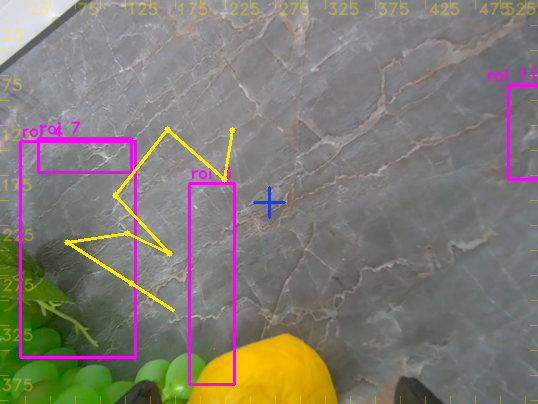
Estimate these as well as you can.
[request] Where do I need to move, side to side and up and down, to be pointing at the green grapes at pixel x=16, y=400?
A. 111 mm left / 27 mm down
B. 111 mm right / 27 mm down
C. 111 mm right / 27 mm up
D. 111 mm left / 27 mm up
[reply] A. 111 mm left / 27 mm down
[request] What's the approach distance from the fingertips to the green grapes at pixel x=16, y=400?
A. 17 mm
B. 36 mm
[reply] A. 17 mm
